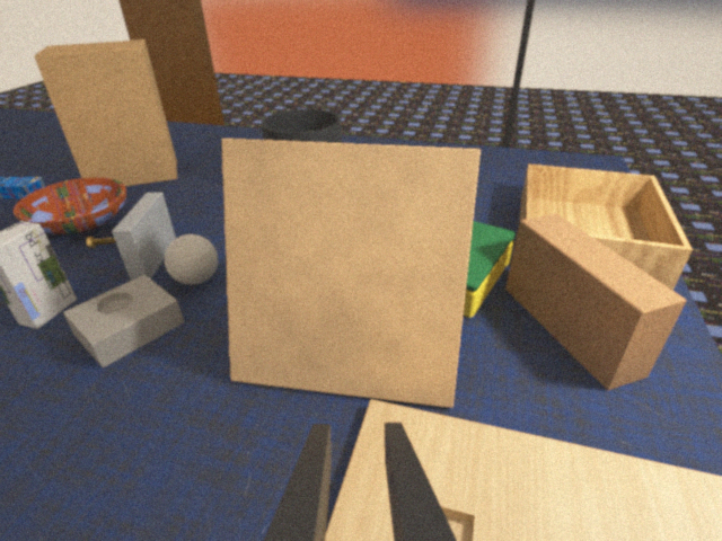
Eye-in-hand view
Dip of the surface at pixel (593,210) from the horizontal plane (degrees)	2 degrees
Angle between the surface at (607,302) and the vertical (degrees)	0 degrees
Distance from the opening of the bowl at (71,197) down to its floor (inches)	1 inch
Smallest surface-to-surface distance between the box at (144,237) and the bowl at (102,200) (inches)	2 inches
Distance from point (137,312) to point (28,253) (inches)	4 inches
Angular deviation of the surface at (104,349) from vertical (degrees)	0 degrees
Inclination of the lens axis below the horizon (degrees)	35 degrees
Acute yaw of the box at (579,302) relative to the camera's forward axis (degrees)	19 degrees
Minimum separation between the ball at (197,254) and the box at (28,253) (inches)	3 inches
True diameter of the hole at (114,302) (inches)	1 inch
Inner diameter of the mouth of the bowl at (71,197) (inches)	4 inches
